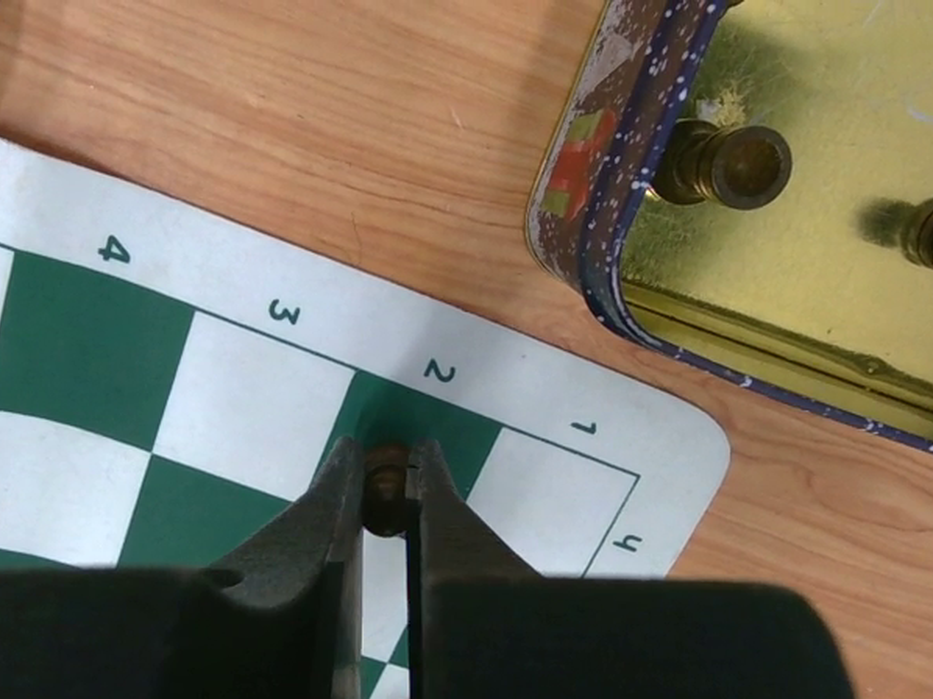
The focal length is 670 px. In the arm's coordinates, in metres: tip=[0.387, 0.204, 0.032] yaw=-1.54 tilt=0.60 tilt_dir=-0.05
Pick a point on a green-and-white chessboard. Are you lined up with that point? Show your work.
Green-and-white chessboard: at (74, 370)
Where the gripper would land if it went straight down: (392, 442)
Gap right in the picture ≈ -0.070 m
Gap up in the picture ≈ 0.019 m
Picture right, in the arm's axes = (cos(yaw), sin(yaw)) = (cos(-1.54), sin(-1.54)) = (0.031, -1.000)
Picture up, in the arm's axes = (-sin(yaw), cos(yaw)) = (1.000, 0.031)
Move = gap right × picture right + gap up × picture up = -0.070 × (0.031, -1.000) + 0.019 × (1.000, 0.031) = (0.017, 0.071) m
New position = tip + move = (0.387, 0.204) + (0.017, 0.071) = (0.404, 0.275) m
Distance to move = √(0.017² + 0.071²) = 0.073 m
Lined up (within 0.02 m)? 0.073 ≥ 0.02, so no
